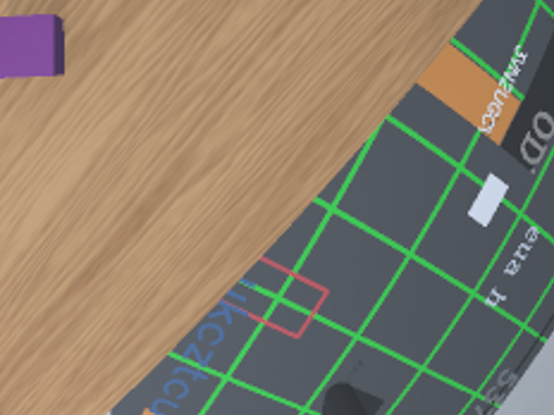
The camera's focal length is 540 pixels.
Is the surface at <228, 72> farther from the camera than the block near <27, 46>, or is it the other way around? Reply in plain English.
My answer is the surface at <228, 72>.
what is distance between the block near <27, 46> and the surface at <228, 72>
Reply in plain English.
It comes to 10.1 cm.
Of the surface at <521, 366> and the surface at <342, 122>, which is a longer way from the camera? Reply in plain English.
The surface at <521, 366> lies farther out.
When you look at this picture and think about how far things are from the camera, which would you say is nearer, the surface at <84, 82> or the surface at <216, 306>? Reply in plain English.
The surface at <84, 82> is in front.
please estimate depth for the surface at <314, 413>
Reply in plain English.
It's 33.7 cm away.
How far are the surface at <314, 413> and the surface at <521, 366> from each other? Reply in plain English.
Best guess: 16.5 cm.
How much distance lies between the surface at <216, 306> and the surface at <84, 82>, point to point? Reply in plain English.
Estimated: 14.3 cm.
